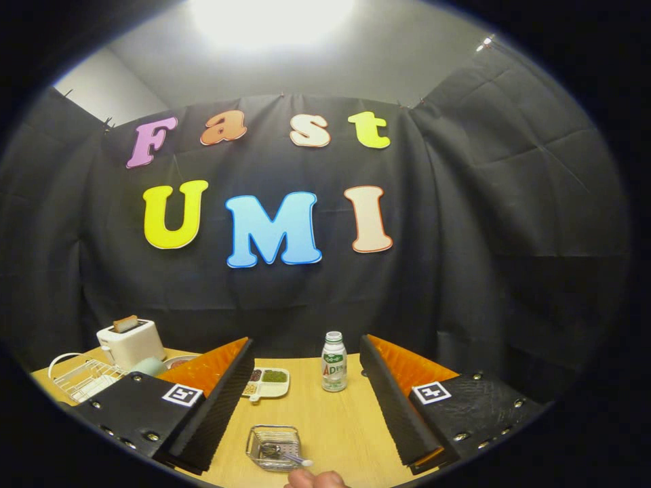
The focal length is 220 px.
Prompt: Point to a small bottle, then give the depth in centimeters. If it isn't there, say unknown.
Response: column 335, row 362, 43.0 cm

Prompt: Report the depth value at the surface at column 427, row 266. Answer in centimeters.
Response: 82.8 cm

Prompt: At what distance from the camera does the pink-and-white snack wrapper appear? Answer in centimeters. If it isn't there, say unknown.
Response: unknown

